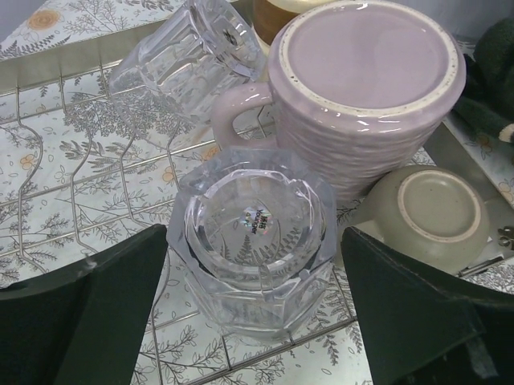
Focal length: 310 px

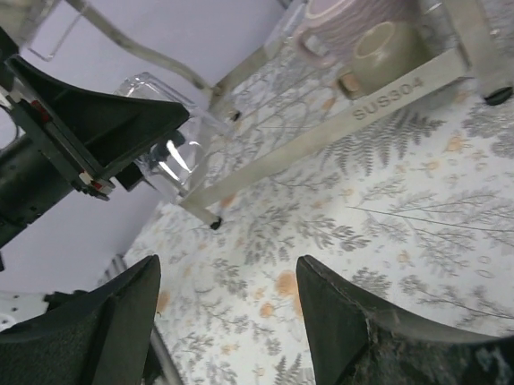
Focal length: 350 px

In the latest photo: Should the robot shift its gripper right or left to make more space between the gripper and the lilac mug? left
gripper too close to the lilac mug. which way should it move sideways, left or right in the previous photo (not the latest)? left
